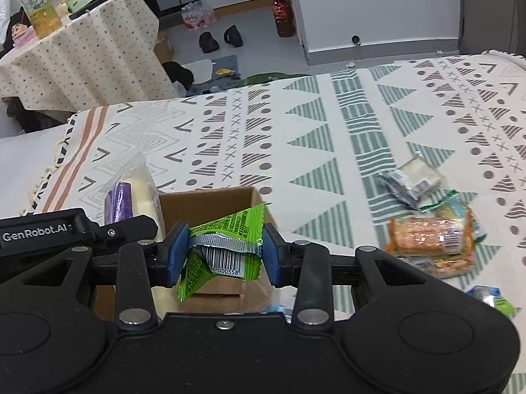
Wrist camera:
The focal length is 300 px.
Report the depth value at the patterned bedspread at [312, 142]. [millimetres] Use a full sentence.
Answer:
The patterned bedspread at [312, 142] has a depth from the camera of 463 mm.
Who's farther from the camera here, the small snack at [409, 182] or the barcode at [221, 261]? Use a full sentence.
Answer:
Ranking the small snack at [409, 182] and the barcode at [221, 261] by depth, the farther comes out as the small snack.
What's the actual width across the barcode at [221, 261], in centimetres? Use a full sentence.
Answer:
The real width of the barcode at [221, 261] is roughly 1.6 cm.
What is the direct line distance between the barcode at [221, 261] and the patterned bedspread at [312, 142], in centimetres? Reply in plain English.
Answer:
Straight-line distance, the barcode at [221, 261] to the patterned bedspread at [312, 142]: 36.9 cm.
